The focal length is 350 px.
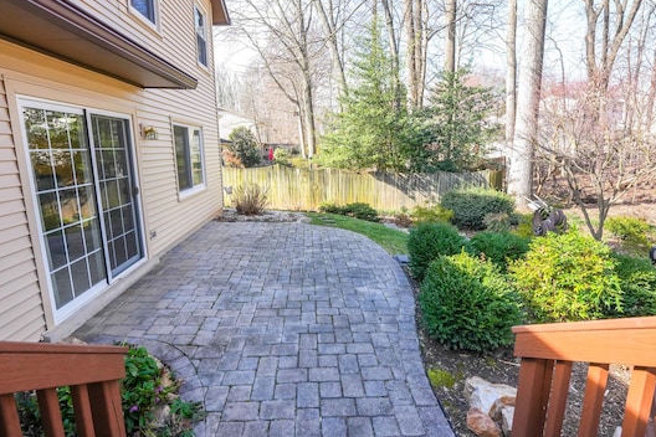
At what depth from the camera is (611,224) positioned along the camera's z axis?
779 cm

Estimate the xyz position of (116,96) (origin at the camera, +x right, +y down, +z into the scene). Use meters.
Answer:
(-2.74, -1.58, 4.44)

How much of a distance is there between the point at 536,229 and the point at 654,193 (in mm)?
4831

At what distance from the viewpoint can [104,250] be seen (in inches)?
164

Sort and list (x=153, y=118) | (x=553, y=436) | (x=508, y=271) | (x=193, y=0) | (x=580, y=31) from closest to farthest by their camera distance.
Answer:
(x=553, y=436) → (x=508, y=271) → (x=153, y=118) → (x=193, y=0) → (x=580, y=31)

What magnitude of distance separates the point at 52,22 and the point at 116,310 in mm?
2852

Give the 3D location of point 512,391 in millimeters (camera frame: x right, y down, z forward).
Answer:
(1320, 1242, 2629)

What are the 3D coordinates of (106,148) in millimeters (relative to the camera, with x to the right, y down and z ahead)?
(-2757, -872, 4281)

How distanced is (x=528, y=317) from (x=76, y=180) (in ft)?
16.7

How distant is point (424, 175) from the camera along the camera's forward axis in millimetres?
11903

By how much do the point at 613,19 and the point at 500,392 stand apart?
1542 centimetres

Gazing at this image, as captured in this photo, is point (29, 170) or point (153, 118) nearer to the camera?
point (29, 170)

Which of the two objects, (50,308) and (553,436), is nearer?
(553,436)

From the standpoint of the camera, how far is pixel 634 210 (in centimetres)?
973

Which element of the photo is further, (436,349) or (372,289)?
(372,289)

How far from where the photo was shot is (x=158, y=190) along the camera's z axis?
5.61 metres

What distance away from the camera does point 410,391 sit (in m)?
2.72

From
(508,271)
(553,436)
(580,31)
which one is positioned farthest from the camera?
(580,31)

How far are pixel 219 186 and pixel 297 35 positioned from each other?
10625 millimetres

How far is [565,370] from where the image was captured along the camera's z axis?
1621 millimetres

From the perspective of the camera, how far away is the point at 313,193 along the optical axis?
12273mm

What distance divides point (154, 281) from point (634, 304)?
562cm

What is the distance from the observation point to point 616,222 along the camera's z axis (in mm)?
7725
